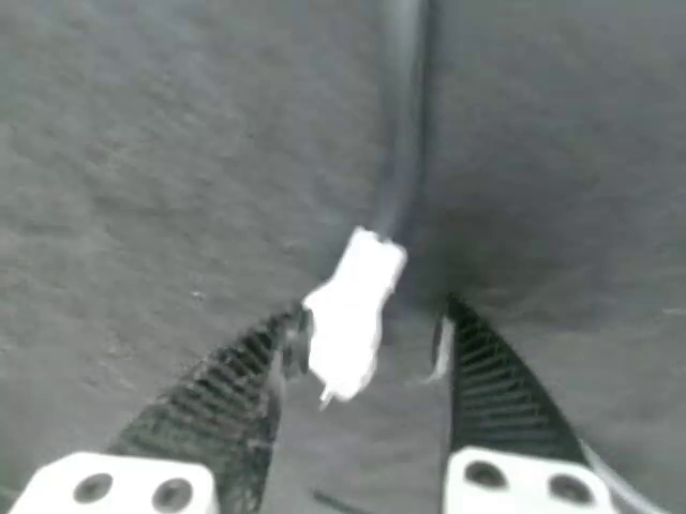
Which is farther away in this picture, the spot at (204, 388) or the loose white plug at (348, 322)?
Of the spot at (204, 388) and the loose white plug at (348, 322), the one farther from the camera is the loose white plug at (348, 322).
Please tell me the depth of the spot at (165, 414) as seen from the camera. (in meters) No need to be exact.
Seen from the camera, the spot at (165, 414) lies at a depth of 0.09 m.
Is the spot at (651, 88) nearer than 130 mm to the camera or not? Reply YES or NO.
YES
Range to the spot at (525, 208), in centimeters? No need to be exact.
In this image, the depth of the spot at (525, 208) is roughly 10 cm.
